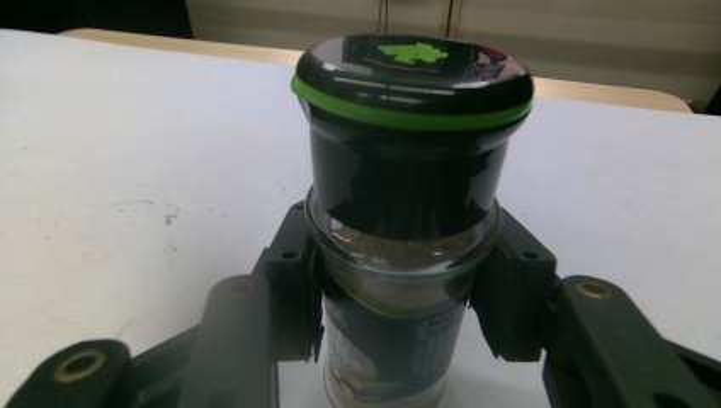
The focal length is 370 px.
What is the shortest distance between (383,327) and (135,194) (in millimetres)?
200

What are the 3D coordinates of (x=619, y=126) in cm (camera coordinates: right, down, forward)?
(19.3, -5.7, 27.2)

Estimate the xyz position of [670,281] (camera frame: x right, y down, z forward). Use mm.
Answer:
(139, 35, 164)

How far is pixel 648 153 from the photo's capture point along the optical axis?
9.61 inches

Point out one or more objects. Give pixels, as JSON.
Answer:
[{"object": "small glass spice jar", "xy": [408, 170]}]

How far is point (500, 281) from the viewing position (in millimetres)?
74

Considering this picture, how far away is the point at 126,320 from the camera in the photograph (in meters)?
0.152

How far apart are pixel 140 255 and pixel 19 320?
49 mm

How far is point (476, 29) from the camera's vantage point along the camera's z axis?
51.77 inches

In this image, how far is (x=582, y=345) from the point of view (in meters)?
0.054

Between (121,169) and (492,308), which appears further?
(121,169)

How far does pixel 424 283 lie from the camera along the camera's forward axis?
0.066 m

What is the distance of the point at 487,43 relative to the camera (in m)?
1.339

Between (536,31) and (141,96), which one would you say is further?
(536,31)

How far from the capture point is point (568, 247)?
18.1cm

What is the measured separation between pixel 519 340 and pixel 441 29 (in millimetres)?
1454

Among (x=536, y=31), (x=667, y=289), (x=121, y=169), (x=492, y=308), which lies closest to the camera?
(x=492, y=308)

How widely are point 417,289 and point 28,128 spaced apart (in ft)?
1.138
